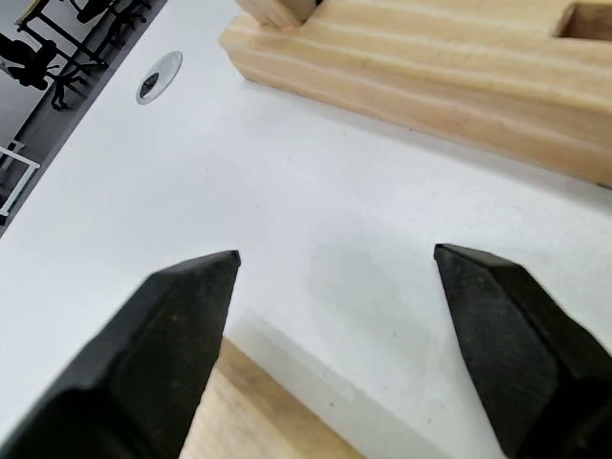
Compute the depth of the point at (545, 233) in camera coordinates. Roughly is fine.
4 inches
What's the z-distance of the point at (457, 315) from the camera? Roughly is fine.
3 inches
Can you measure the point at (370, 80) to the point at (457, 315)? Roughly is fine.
4 inches
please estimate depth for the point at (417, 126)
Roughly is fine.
5 inches
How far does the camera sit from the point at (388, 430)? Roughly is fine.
3 inches
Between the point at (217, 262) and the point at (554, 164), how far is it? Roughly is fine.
4 inches
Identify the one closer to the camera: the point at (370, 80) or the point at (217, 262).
the point at (217, 262)
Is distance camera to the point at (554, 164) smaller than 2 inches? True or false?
false
